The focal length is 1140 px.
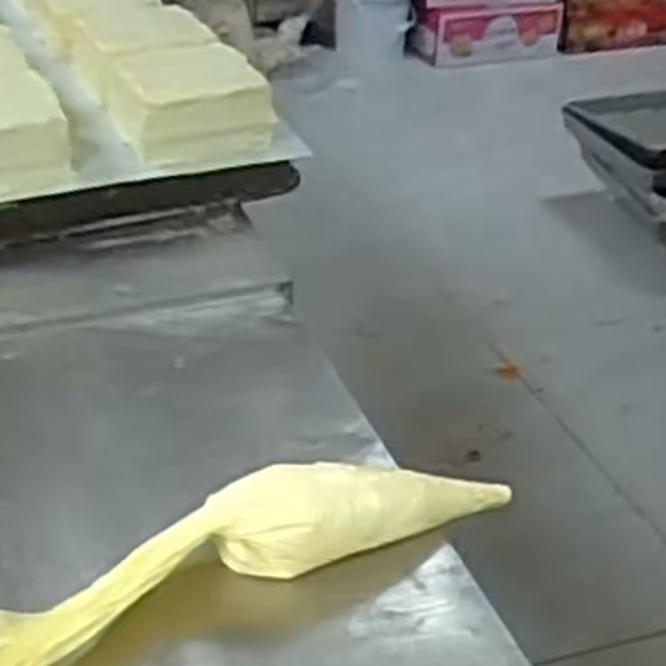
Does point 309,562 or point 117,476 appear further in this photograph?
point 117,476

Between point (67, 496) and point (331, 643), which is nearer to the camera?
point (331, 643)

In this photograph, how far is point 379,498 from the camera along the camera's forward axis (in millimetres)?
703

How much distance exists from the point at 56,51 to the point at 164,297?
0.403m

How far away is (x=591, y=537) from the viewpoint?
1.947m

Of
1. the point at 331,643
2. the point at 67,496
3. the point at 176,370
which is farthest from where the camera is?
the point at 176,370

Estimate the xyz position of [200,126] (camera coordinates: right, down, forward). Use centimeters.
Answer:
(-12.6, -19.4, 109.0)

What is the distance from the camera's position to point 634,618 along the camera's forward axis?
1.767 m

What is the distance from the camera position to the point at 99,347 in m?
0.916

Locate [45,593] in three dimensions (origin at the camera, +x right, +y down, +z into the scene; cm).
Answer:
(-17.6, 15.9, 67.6)

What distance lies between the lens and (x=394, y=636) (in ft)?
2.150

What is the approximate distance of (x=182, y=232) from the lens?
1057 millimetres

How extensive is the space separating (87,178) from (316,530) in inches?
19.99

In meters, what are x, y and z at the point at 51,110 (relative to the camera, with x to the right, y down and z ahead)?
(-0.257, -0.203, 1.044)

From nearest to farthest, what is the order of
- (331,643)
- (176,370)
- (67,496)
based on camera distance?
1. (331,643)
2. (67,496)
3. (176,370)

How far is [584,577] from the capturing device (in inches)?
72.98

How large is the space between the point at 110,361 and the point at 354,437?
0.714ft

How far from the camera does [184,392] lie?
0.865 metres

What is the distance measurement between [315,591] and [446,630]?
8.6 cm

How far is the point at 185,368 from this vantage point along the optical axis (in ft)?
2.916

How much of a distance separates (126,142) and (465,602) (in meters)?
0.605

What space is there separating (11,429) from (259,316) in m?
0.251
